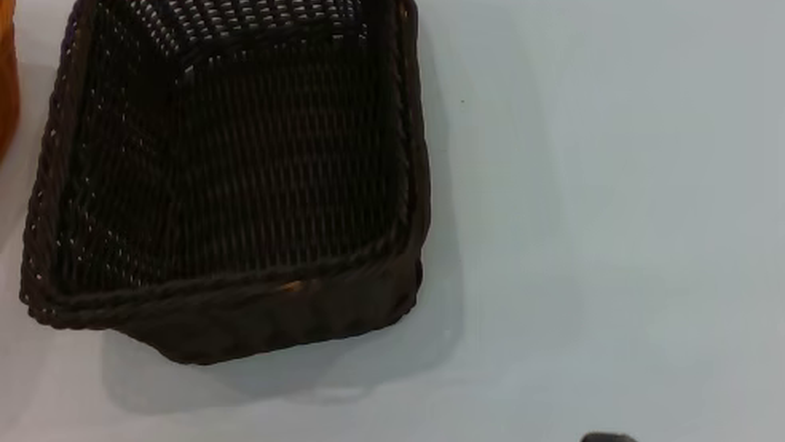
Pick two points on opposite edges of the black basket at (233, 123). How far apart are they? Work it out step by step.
True size ≈ 19.3 cm
Opposite edges: (40, 150), (424, 121)
Size in the image = √((424 - 40)² + (150 - 121)²) = 385 px
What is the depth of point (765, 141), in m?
0.585
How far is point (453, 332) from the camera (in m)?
0.527
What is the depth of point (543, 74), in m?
0.623
